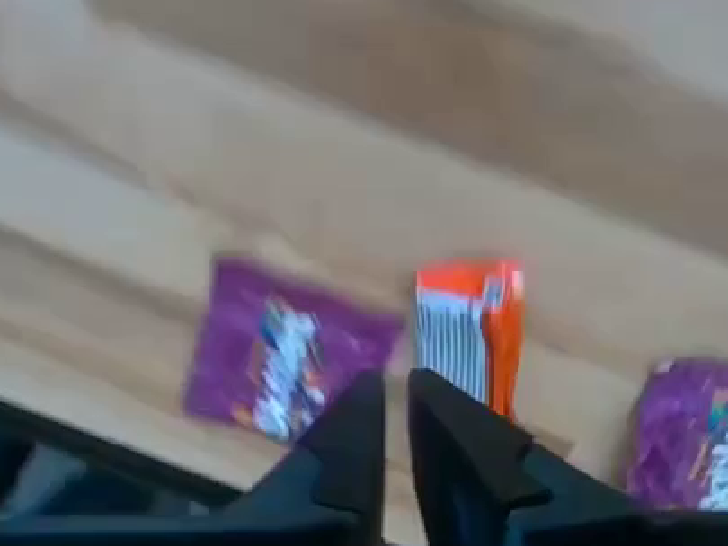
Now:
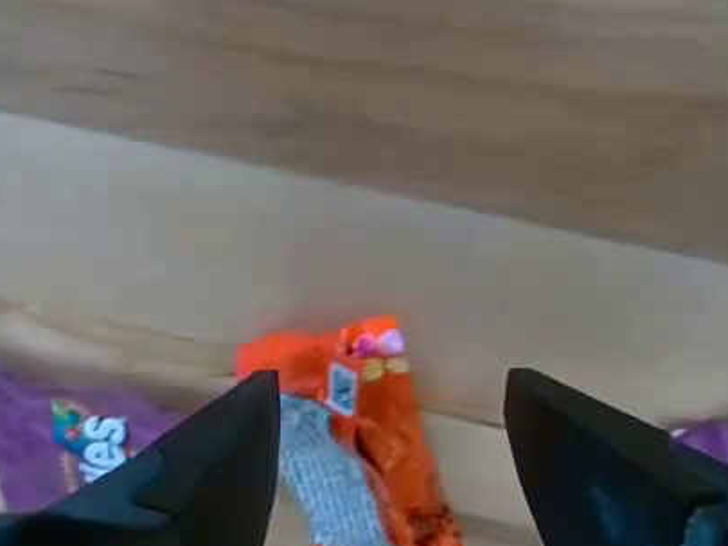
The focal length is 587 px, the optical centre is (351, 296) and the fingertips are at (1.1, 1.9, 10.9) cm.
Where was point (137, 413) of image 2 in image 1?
[329, 314]
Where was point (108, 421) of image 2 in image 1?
[304, 319]
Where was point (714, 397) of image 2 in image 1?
[690, 340]
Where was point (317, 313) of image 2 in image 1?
[470, 250]
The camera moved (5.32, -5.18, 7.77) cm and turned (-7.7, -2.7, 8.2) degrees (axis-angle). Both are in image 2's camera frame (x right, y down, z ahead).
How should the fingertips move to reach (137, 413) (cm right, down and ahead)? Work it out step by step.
Match in image 1: (329, 314)
Lens distortion: small
Corrected for the turn = (329, 314) rotated by (7.7, 2.7, -8.2) degrees = (354, 236)
Parallax in x = 354 - 137 = 217 px
Pixels from centre = 354 - 351 = 3 px
Depth = (focal length * move right - pixels from centre * move ahead) / parallax = (587 * 5.32 - 3 * 7.77) / 217 = (3122.84 - 23.31) / 217 = 3099.53 / 217 = 14.3 cm
Right of the camera = (x - centre x) * depth / focal length = (137 - 351) * 14.3 / 587 = -5.2 cm
Down from the camera = (y - centre y) * depth / focal length = (413 - 296) * 14.3 / 587 = 2.9 cm
Offset = (right, down, depth) - fingertips = (-5.2, 2.9, 14.3) - (1.1, 1.9, 10.9) = (-6.3, 1.0, 3.4) cm
Between the fingers? no
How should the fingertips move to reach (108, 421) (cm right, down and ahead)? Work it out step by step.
Match in image 1: (304, 319)
Lens distortion: small
Corrected for the turn = (304, 319) rotated by (7.7, 2.7, -8.2) degrees = (330, 245)
Parallax in x = 330 - 108 = 222 px
Pixels from centre = 330 - 351 = -21 px
Depth = (focal length * move right - pixels from centre * move ahead) / parallax = (587 * 5.32 - (-21) * 7.77) / 222 = (3122.84 - (-163.17)) / 222 = 3286.01 / 222 = 14.8 cm
Right of the camera = (x - centre x) * depth / focal length = (108 - 351) * 14.8 / 587 = -6.1 cm
Down from the camera = (y - centre y) * depth / focal length = (421 - 296) * 14.8 / 587 = 3.2 cm
Offset = (right, down, depth) - fingertips = (-6.1, 3.2, 14.8) - (1.1, 1.9, 10.9) = (-7.2, 1.3, 3.9) cm
Between the fingers? no
